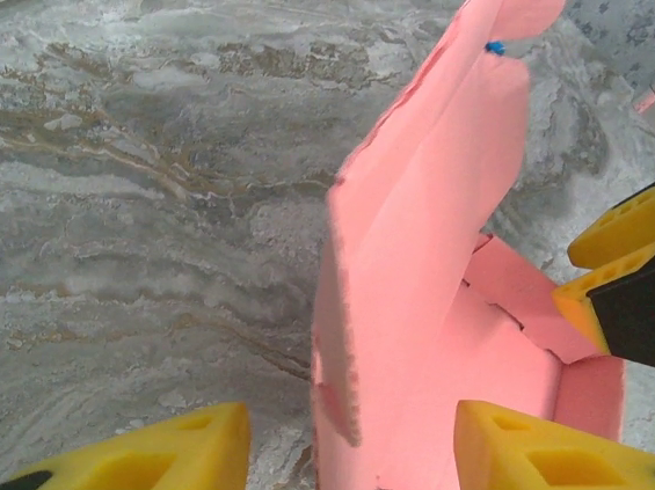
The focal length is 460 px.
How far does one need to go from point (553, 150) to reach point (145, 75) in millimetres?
336

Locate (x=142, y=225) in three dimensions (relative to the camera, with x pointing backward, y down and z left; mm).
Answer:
(-217, -9, 87)

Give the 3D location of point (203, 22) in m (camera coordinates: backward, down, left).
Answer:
(-0.294, -0.141, 0.079)

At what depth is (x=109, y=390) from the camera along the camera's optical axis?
0.181 meters

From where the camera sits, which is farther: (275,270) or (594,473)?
(275,270)

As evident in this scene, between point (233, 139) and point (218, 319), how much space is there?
0.107 m

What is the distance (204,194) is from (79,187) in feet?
0.186

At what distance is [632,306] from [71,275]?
0.245 m

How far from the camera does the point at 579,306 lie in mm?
214

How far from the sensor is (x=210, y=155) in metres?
0.250

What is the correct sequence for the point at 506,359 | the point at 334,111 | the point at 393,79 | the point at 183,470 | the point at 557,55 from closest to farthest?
the point at 183,470 < the point at 506,359 < the point at 334,111 < the point at 393,79 < the point at 557,55

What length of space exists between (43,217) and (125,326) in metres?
0.060

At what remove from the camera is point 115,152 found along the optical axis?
22.9cm

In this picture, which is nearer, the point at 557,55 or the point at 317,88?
the point at 317,88

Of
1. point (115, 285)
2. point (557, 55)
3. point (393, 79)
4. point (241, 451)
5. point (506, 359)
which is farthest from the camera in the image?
point (557, 55)

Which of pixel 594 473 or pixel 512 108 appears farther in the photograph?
pixel 512 108

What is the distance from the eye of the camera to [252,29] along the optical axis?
0.310 meters

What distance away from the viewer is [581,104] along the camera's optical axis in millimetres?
465

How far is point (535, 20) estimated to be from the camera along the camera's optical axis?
17.6 cm

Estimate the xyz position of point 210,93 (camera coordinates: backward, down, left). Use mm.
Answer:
(-270, -89, 68)

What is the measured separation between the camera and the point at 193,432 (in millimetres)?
76

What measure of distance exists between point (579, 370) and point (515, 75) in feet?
0.595

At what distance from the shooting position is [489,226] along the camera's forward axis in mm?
319
